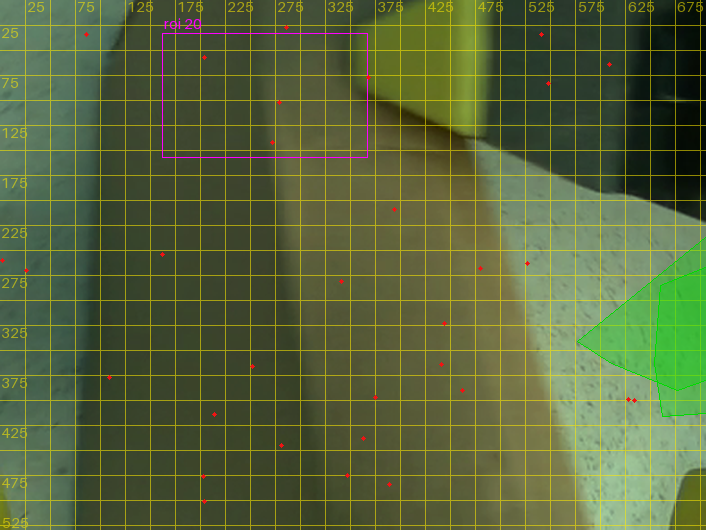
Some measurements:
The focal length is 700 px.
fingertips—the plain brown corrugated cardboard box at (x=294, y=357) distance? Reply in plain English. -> 6.0 centimetres away.
